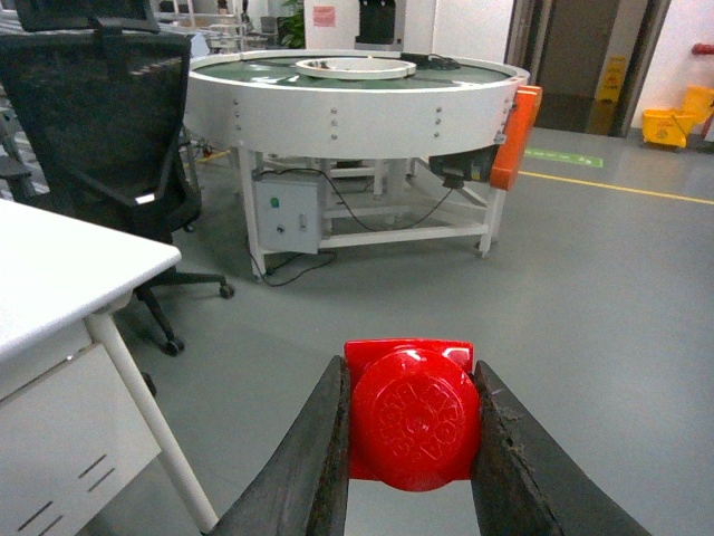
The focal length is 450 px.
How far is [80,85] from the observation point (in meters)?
1.174

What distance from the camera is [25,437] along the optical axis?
0.667 m

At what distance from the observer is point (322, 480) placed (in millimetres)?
72

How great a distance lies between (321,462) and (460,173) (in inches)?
81.96

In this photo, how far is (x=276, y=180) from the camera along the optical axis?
5.930ft

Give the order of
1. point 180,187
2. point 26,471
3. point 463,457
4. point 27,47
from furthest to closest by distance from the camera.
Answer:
point 180,187 > point 27,47 > point 26,471 > point 463,457

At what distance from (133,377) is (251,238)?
1201 millimetres

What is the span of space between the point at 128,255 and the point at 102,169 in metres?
0.829

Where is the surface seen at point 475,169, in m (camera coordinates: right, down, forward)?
(0.501, -0.490, 1.990)

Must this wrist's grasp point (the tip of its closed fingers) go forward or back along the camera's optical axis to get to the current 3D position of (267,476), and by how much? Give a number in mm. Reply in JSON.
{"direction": "back", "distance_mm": 33}

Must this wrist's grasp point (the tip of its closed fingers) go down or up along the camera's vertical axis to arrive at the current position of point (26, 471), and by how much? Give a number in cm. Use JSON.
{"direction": "down", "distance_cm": 26.4}

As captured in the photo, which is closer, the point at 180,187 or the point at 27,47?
the point at 27,47

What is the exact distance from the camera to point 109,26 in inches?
44.43

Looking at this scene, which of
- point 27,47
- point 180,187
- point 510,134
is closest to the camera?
point 27,47

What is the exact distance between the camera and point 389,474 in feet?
0.267

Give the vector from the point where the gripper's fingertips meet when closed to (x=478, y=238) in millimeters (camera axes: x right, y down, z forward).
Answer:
(640, -254, 2430)

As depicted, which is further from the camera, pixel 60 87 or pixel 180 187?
pixel 180 187

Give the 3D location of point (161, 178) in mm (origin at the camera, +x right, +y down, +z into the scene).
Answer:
(-649, -327, 1444)

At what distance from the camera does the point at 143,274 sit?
0.650 meters

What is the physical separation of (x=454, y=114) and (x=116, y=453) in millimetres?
1510

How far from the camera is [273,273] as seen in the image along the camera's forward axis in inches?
84.50

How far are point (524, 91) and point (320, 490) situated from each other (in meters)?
2.121

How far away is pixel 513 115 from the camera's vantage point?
190.4 cm

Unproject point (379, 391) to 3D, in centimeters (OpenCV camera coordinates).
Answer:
(0.3, 2.1, 8.4)

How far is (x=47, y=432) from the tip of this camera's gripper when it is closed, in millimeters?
800

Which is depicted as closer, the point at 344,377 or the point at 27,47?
the point at 344,377

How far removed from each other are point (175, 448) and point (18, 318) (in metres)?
0.468
